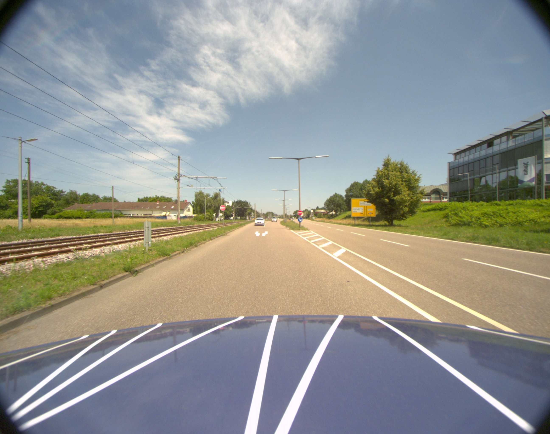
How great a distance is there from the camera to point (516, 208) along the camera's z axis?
843 inches

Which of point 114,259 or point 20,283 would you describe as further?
point 114,259

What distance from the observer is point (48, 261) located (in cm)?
612

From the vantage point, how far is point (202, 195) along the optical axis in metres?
79.6

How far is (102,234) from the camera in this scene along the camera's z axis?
14.7 m

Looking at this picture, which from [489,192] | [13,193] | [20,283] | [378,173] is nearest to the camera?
[20,283]

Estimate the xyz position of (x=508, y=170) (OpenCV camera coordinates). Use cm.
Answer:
(3861, -809, 3207)

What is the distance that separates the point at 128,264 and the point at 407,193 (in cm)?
2781

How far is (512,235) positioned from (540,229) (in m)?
6.13

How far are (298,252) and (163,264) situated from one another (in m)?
5.65

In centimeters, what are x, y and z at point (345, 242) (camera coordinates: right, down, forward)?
(454, 151, 1272)

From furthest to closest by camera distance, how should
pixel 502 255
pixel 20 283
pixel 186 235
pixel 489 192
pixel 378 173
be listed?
pixel 489 192
pixel 378 173
pixel 186 235
pixel 502 255
pixel 20 283

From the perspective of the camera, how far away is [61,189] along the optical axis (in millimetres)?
78683

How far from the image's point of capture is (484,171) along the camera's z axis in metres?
36.4

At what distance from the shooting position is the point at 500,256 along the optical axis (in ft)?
24.7

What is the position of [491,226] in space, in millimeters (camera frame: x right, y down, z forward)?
(21788, 765, 19572)

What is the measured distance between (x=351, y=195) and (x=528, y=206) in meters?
41.0

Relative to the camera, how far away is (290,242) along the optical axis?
1295 cm

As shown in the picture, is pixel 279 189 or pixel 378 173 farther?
pixel 279 189

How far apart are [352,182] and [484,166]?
93.7 feet

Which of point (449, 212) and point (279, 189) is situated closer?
point (449, 212)

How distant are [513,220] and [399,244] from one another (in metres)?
17.1

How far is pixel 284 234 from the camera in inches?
735
